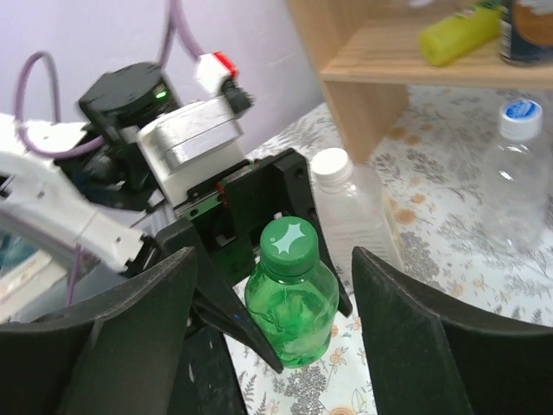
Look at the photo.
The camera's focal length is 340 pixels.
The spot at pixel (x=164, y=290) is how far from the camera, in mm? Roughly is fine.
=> The distance between the lens and the spot at pixel (x=164, y=290) is 104 mm.
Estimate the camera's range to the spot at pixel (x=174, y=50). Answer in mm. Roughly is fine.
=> Along the camera's viewing axis, the spot at pixel (x=174, y=50) is 706 mm out.
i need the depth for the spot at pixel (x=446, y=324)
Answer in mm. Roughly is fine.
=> The spot at pixel (x=446, y=324) sits 67 mm from the camera.
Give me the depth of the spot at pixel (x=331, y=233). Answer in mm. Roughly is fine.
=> Seen from the camera, the spot at pixel (x=331, y=233) lies at a depth of 385 mm.
